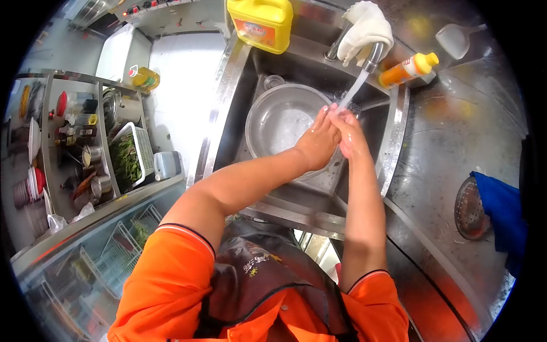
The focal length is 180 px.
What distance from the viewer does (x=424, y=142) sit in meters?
0.33

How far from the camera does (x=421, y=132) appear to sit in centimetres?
35.1

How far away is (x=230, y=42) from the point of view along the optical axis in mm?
384

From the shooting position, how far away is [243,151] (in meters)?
0.72

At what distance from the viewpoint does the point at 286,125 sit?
26.43 inches

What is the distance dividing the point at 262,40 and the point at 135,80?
1.21 meters

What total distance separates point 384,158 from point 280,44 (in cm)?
43.8

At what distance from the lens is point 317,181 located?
70.5 cm

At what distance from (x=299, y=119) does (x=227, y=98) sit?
1.087 feet

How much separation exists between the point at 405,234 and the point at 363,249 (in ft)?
0.68

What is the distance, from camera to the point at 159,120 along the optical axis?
1.21 metres

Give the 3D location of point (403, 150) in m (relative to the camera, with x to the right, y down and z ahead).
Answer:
(0.447, -0.094, 0.434)

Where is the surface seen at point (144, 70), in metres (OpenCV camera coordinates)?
(-0.924, -0.825, 0.890)

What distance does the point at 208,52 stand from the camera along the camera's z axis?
106.0 cm

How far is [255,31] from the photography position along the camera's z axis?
0.30 metres

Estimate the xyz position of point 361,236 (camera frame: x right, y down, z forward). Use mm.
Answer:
(186, 112, 292)
